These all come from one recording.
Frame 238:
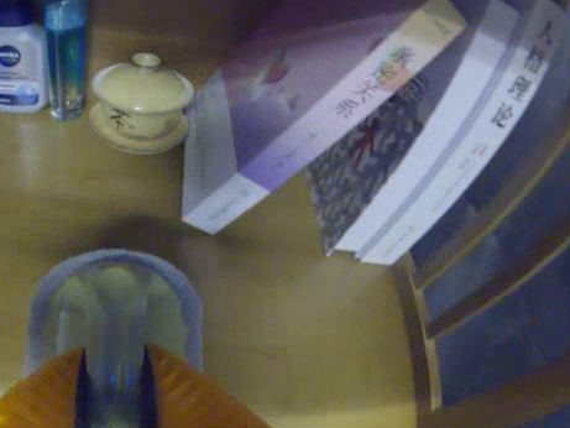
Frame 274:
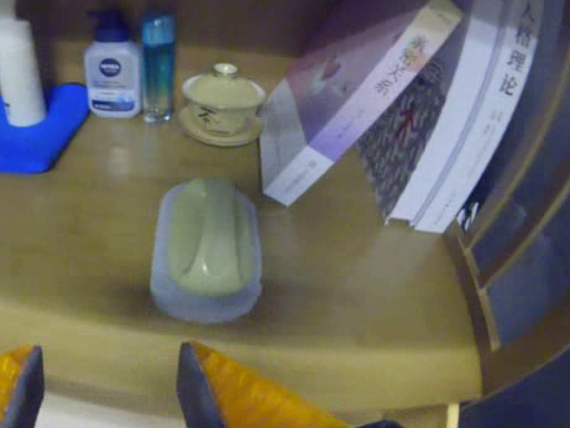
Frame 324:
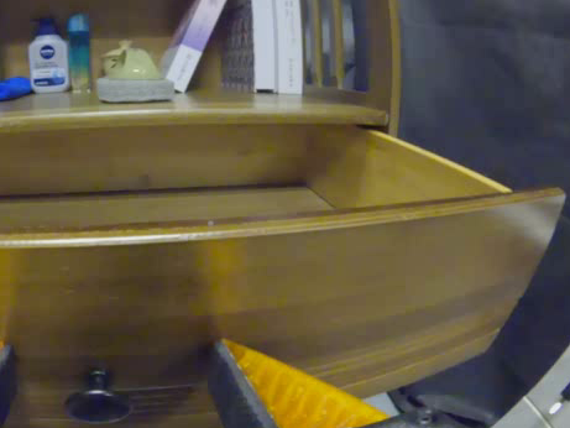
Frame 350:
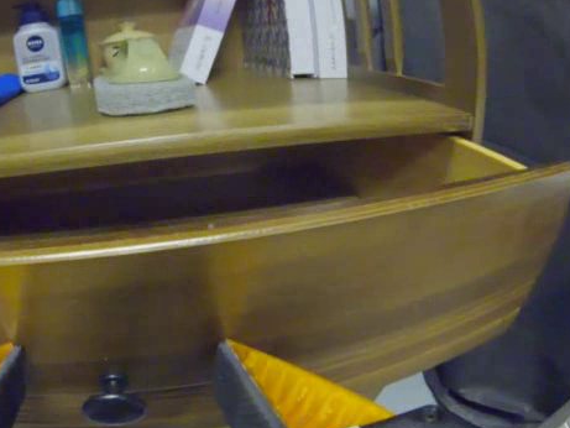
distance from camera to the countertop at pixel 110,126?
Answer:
227 millimeters.
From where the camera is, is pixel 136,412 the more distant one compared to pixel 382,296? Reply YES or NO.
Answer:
NO
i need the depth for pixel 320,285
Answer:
I'd say 149 millimeters.
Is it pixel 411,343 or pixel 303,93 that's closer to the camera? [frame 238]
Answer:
Closer: pixel 303,93
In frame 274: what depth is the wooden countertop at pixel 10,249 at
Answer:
That's 243 millimeters.
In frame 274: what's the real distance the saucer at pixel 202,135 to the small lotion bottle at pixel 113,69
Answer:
Just about 122 millimeters.
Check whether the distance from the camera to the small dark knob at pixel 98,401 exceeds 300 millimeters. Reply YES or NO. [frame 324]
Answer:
NO
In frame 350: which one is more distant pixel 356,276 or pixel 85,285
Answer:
Looks like pixel 356,276.
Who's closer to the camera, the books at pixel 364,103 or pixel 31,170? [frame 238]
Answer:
The books at pixel 364,103 is in front.
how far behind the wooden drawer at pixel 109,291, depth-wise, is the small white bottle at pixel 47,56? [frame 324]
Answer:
Approximately 357 millimeters.
